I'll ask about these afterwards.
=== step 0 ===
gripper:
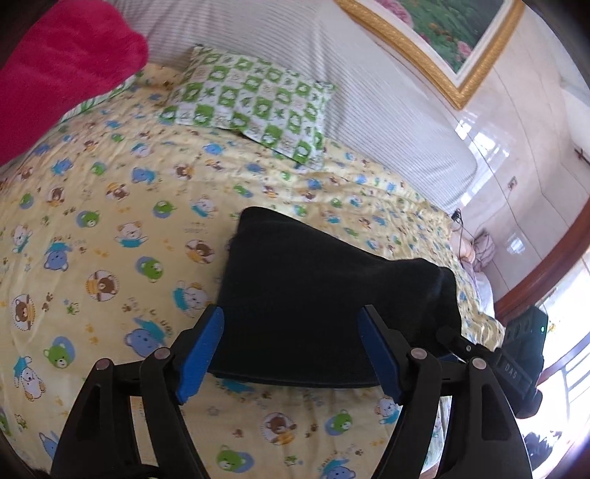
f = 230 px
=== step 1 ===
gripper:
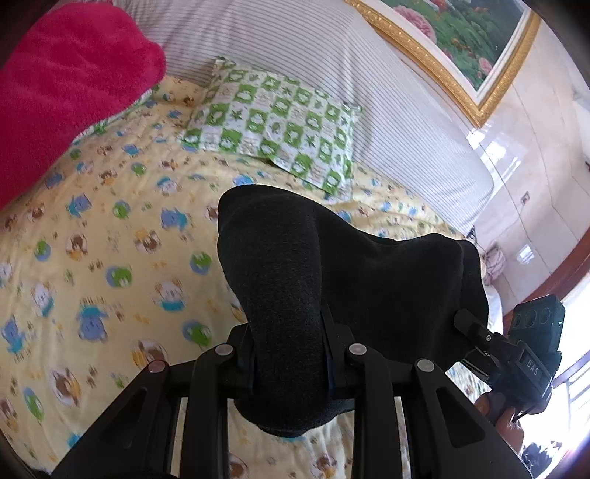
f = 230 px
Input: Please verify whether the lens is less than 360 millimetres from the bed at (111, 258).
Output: Yes.
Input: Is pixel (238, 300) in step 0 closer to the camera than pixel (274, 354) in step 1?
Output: No.
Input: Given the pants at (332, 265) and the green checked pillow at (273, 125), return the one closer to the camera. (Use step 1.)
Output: The pants.
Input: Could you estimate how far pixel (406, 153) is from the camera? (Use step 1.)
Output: About 568 millimetres.
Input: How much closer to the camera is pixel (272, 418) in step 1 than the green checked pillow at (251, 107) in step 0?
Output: 319 millimetres.
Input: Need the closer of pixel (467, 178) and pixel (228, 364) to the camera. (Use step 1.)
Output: Pixel (228, 364).
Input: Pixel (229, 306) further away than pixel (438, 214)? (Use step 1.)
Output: No.
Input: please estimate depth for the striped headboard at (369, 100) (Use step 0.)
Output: About 516 millimetres.
